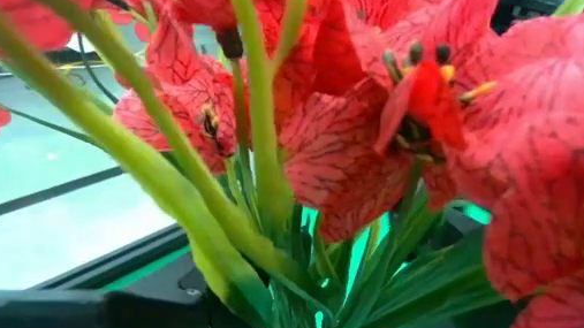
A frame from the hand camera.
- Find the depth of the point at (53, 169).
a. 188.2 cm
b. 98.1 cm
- a. 188.2 cm
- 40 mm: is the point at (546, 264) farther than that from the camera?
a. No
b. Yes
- b. Yes
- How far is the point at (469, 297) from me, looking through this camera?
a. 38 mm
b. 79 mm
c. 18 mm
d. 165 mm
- b. 79 mm
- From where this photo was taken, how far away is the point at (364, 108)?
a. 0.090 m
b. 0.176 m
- a. 0.090 m
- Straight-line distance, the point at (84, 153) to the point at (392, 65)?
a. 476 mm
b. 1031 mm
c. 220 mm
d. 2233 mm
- d. 2233 mm
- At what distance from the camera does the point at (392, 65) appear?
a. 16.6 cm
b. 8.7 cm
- b. 8.7 cm
